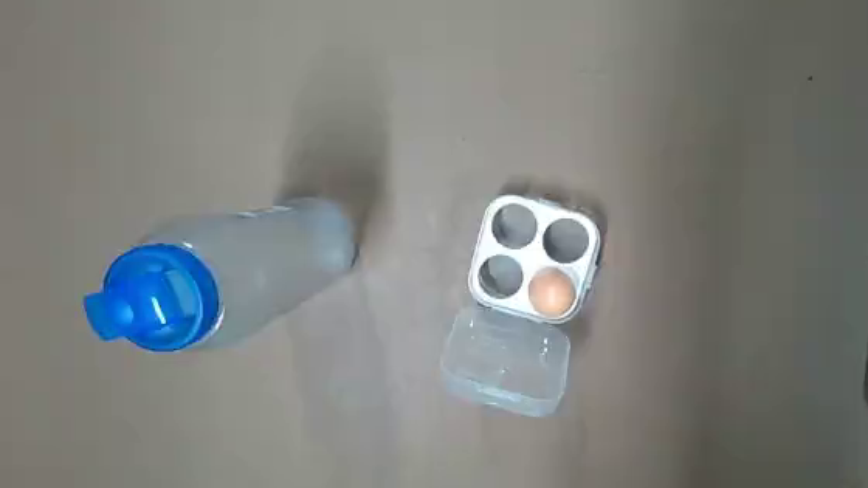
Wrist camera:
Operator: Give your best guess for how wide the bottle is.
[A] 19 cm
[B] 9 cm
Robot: [B]
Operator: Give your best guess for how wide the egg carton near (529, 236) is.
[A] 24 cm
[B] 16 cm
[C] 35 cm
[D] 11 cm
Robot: [D]
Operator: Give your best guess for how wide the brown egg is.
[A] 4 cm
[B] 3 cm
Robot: [A]
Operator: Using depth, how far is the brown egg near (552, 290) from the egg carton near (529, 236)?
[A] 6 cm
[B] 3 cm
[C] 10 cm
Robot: [A]
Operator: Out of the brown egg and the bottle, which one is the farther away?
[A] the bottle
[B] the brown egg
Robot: [B]
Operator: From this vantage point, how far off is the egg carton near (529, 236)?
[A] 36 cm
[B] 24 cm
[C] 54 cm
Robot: [C]
